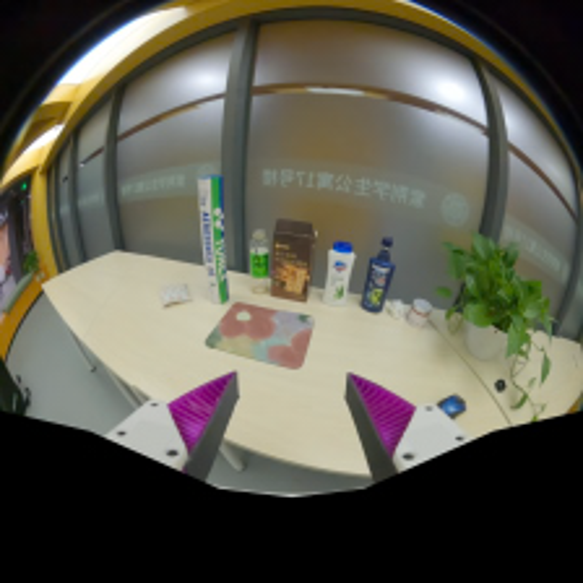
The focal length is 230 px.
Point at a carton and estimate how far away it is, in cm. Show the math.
Position in the image: (292, 261)
Edge pixels: (275, 258), (311, 261)
Apparent size = sqrt((311 - 275)^2 + (261 - 258)^2) = 36 px
Physical size: about 10.9 cm
Depth = focal length * physical size / apparent size = 230 * 10.9 / 36 = 69.6 cm
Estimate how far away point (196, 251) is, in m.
1.03
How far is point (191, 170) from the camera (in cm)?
82.1
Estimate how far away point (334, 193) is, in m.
0.74
